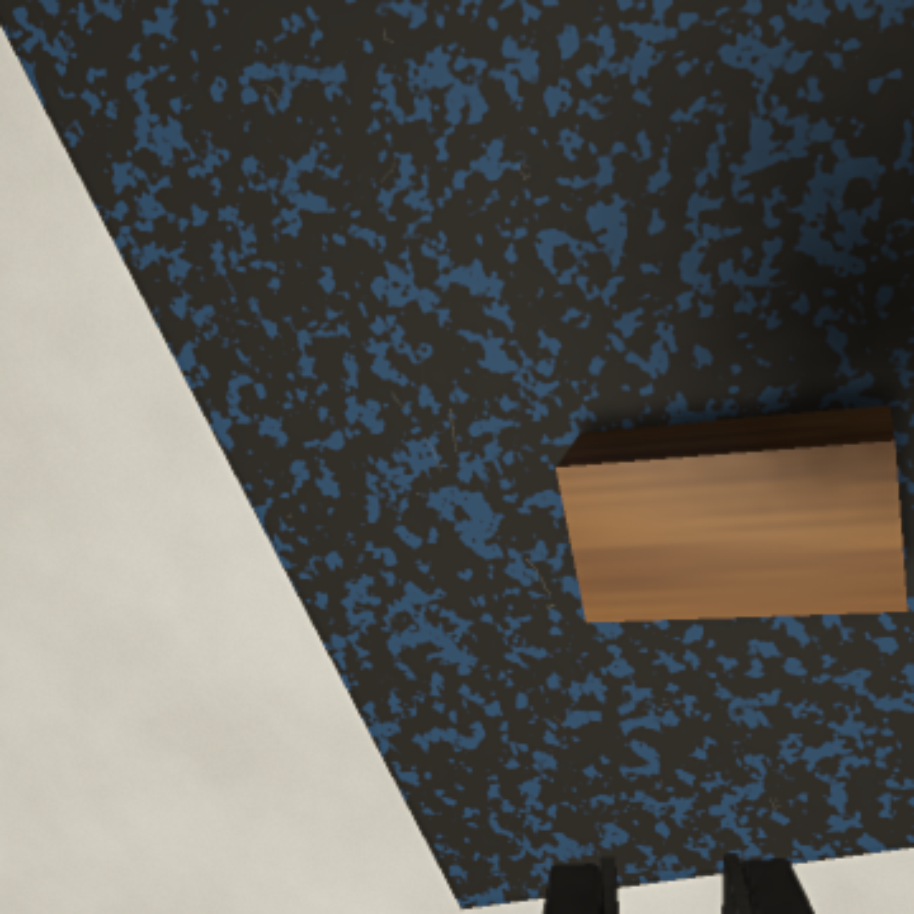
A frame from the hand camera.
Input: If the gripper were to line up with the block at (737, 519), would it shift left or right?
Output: right
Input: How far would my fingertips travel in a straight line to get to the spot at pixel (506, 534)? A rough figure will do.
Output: 135 mm
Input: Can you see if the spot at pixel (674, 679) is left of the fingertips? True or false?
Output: false
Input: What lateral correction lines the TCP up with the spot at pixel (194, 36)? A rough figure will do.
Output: left 88 mm
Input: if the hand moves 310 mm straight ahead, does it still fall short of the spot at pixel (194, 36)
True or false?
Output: false
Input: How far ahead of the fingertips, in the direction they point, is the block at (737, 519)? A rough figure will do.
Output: 97 mm
